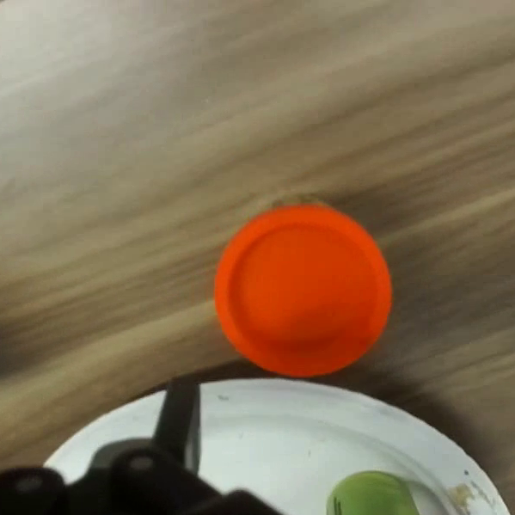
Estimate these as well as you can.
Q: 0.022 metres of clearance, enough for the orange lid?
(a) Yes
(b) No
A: (b)
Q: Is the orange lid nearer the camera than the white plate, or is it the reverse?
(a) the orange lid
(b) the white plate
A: (a)
